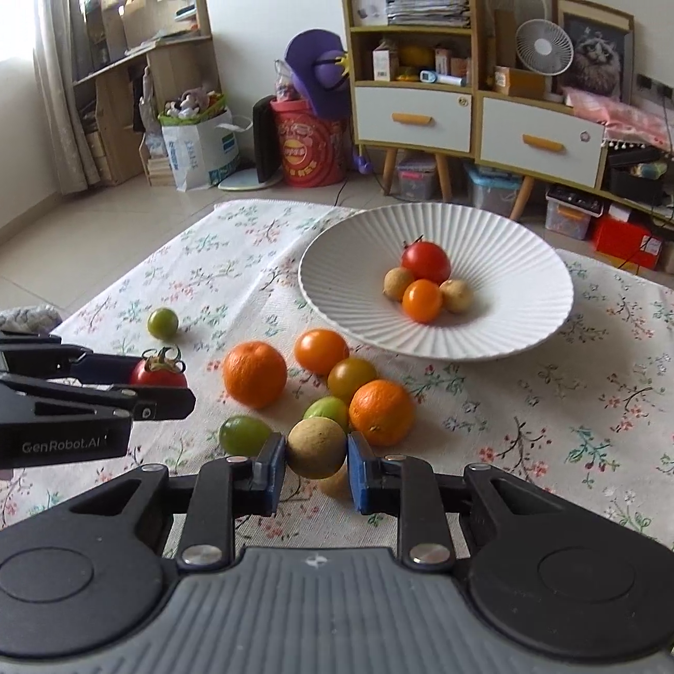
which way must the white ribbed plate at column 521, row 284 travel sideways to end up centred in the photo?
Left.
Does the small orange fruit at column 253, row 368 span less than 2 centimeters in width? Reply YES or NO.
NO.
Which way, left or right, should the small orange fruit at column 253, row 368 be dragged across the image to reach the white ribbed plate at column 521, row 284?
Right.
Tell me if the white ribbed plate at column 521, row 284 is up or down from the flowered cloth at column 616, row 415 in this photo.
Up.
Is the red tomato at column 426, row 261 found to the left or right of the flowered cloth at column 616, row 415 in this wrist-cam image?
Left.
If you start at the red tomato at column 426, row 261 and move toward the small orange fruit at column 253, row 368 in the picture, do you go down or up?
Down.
